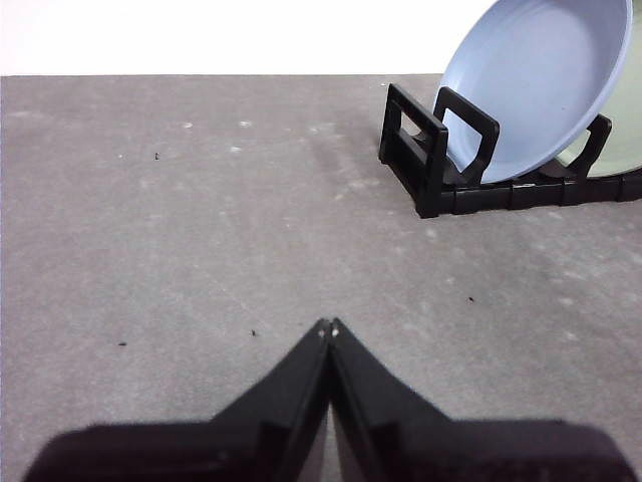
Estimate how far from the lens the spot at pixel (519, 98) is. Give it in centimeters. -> 41.3 centimeters
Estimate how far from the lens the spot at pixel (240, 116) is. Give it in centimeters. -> 54.6 centimeters
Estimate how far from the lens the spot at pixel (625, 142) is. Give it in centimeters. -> 41.7 centimeters
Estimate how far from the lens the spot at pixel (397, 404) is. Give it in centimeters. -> 8.3 centimeters
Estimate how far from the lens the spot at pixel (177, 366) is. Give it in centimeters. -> 24.7 centimeters
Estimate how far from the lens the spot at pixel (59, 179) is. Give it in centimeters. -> 39.9 centimeters
